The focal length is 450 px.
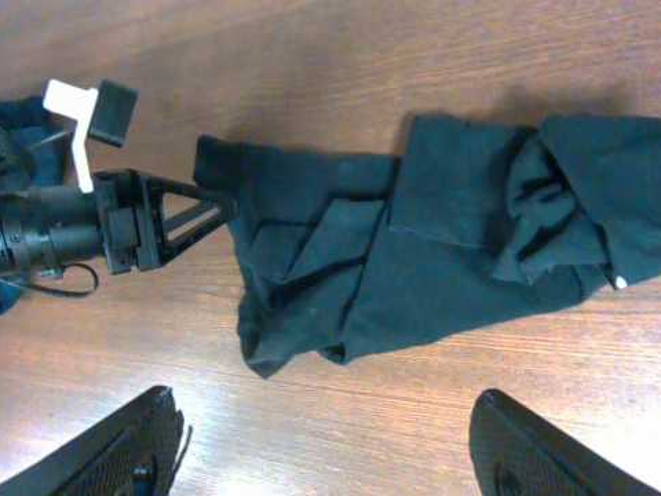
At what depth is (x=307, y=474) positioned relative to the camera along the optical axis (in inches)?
14.61

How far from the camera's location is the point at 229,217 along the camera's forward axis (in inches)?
13.66

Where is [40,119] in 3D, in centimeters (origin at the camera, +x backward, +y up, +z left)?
(-53.7, 15.8, 35.5)

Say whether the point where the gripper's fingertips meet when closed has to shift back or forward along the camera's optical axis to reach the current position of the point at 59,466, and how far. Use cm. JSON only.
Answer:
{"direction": "back", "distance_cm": 3.5}

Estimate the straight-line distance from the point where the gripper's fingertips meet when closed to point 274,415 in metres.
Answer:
0.32

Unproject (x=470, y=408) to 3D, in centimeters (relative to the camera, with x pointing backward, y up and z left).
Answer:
(-32.4, -11.6, -10.1)

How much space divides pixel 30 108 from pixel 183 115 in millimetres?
237

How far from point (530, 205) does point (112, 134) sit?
275 mm

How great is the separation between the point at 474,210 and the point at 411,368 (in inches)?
5.05

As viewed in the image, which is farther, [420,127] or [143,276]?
[143,276]

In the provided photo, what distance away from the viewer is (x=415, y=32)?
36.3 cm

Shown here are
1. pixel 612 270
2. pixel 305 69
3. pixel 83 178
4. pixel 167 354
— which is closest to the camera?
pixel 612 270

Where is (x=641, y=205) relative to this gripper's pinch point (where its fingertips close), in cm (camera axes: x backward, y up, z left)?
(-14.2, 5.7, -16.6)

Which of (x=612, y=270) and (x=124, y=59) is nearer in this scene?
(x=612, y=270)

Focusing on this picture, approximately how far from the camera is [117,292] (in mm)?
476

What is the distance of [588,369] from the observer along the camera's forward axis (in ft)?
0.97

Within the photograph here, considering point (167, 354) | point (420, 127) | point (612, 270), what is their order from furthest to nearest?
point (167, 354), point (420, 127), point (612, 270)

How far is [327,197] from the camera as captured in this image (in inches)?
14.87

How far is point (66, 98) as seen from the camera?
0.957 ft

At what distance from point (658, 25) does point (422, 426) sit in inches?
12.60

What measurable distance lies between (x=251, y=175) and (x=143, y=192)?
0.414 ft

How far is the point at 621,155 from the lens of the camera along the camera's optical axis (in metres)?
0.24

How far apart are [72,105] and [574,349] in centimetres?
37.2

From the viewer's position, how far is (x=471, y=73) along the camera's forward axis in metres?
0.34

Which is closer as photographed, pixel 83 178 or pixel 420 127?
pixel 83 178

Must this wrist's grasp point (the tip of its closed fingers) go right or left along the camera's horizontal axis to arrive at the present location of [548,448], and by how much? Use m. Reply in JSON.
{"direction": "right", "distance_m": 0.034}

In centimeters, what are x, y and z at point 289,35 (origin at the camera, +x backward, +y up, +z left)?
(-41.2, 19.7, 3.8)
